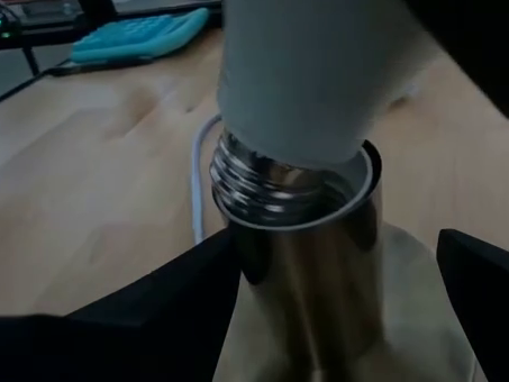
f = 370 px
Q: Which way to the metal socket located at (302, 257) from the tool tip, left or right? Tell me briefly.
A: Left, as far as I can tell.
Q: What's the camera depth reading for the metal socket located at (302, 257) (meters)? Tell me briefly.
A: Maybe 0.089 m.
